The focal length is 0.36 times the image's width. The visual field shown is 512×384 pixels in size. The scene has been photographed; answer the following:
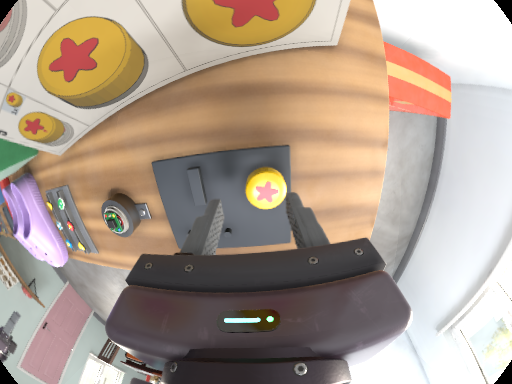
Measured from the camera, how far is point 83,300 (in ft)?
6.321

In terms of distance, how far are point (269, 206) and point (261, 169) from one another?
0.040 metres

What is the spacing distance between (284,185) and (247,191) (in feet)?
0.126

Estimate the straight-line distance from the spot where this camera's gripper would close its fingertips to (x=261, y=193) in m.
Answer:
0.027

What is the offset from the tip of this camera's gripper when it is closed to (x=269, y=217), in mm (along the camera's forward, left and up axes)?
(58, -18, -19)

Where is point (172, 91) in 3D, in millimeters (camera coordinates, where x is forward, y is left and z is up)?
(164, 90, 108)

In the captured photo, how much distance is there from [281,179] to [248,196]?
0.038 meters

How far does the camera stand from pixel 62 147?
0.531ft

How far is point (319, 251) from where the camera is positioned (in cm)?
7.1

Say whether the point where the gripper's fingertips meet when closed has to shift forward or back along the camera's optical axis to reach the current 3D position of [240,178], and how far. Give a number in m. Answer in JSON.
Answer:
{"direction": "forward", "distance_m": 0.037}

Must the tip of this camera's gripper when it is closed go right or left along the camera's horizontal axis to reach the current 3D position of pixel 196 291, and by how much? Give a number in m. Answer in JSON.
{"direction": "left", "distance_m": 0.020}

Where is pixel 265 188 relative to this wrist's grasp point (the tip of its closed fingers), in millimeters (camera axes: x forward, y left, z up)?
(22, -11, 16)

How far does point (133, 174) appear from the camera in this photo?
20.0 cm

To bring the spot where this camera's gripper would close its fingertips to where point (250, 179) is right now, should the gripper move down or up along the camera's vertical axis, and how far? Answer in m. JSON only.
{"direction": "up", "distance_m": 0.025}

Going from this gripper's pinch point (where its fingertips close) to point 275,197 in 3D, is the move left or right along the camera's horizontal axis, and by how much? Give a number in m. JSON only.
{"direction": "right", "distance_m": 0.022}

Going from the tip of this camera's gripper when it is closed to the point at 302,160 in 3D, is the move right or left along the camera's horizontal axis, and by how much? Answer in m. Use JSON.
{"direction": "right", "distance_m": 0.053}

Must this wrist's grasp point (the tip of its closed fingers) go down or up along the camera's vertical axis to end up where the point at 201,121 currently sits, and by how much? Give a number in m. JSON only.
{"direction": "up", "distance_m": 0.086}

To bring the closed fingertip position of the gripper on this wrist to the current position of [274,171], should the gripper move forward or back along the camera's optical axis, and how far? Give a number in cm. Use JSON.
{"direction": "forward", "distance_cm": 2.4}

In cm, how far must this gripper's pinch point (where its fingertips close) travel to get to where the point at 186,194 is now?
9.2

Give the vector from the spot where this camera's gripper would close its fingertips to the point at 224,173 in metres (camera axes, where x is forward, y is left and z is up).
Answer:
(0.034, 0.033, 0.032)
